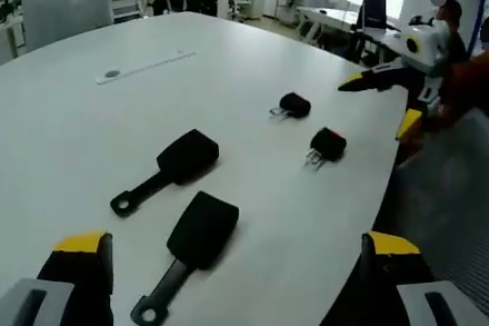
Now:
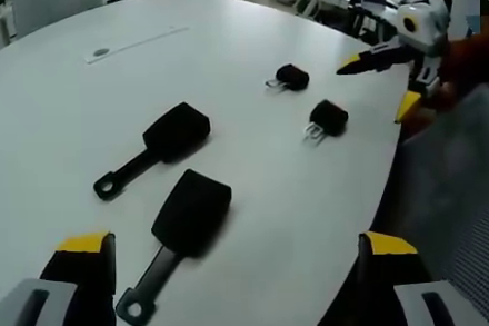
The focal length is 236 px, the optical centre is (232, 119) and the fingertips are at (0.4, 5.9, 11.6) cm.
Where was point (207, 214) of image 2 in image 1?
[216, 232]
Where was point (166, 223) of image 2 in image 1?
[179, 238]
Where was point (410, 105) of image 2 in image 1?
[411, 123]
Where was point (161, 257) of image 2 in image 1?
[174, 269]
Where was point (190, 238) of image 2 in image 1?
[201, 252]
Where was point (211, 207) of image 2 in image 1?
[220, 225]
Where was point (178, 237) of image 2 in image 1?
[190, 251]
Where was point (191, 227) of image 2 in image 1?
[202, 243]
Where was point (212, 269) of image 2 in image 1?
[221, 280]
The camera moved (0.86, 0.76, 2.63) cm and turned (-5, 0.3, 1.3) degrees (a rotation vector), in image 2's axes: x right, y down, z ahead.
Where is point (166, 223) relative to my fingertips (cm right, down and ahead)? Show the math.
Match in image 1: (179, 238)
Lens distortion: too large to triangulate
Depth by eye: about 17.8 cm
Right of the camera: about -5.6 cm
Down from the camera: about 8.7 cm
Offset = (right, down, depth) - fingertips = (-5.6, 8.7, 17.8) - (0.4, 5.9, 11.6) = (-6.0, 2.8, 6.2) cm
Between the fingers? no
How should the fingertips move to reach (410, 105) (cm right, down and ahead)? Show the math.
Match in image 1: (411, 123)
Lens distortion: too large to triangulate
Depth by eye: about 23.3 cm
Right of the camera: about 22.2 cm
Down from the camera: about -1.8 cm
Offset = (right, down, depth) - fingertips = (22.2, -1.8, 23.3) - (0.4, 5.9, 11.6) = (21.8, -7.7, 11.7) cm
Between the fingers? no
